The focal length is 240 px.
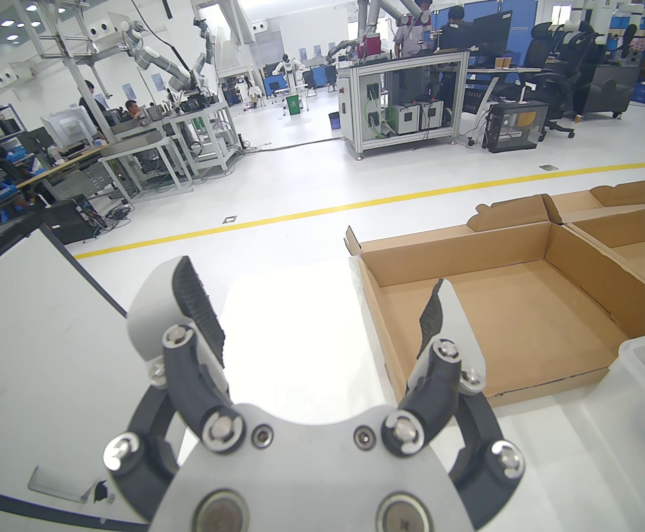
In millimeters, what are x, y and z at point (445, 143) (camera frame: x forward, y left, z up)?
(2780, -1555, 1494)

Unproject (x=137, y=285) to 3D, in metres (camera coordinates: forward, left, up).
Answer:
(1.759, 1.325, -0.119)

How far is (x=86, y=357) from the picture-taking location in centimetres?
41.5

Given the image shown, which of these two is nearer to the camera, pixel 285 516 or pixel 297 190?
pixel 285 516

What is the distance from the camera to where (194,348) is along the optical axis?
7.9 cm

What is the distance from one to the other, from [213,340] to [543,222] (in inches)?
19.30

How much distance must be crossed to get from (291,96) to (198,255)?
5389mm

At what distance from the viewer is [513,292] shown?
0.346 metres

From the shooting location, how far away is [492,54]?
216.2 centimetres

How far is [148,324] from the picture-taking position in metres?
0.081

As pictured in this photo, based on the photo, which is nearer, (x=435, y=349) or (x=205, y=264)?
(x=435, y=349)

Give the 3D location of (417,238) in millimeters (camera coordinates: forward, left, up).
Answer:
(602, -259, 78)

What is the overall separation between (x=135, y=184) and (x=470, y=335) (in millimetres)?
4428

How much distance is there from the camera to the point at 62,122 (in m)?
2.632

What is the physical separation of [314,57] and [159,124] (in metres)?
4.028

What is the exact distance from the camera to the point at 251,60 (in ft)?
17.968

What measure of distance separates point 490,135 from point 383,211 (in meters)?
1.688

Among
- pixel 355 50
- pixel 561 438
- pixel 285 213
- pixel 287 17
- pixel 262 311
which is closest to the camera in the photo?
pixel 561 438

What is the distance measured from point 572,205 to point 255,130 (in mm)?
5273

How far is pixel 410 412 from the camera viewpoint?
0.207 ft

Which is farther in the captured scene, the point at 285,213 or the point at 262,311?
the point at 285,213

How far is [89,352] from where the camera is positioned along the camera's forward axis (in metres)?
0.424

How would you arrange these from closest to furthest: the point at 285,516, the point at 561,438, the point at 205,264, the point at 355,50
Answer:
the point at 285,516, the point at 561,438, the point at 205,264, the point at 355,50
